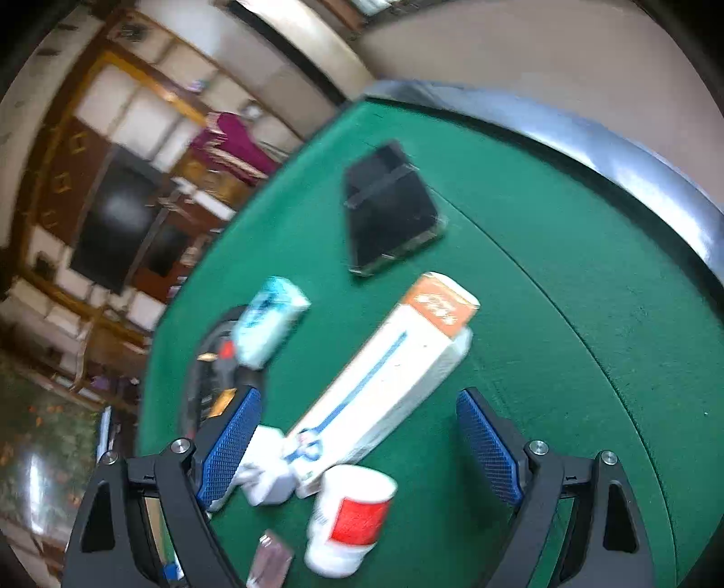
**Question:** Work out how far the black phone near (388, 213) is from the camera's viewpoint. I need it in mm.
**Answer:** 223 mm.

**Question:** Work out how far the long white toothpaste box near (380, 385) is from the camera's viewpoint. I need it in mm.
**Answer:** 137 mm.

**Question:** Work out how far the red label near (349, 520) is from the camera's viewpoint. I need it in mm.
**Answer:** 107 mm.

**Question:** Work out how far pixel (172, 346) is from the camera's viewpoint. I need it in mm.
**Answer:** 509 mm.

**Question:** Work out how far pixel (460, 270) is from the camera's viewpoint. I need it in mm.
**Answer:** 166 mm.

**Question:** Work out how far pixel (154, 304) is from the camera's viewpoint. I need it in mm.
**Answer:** 2239 mm.

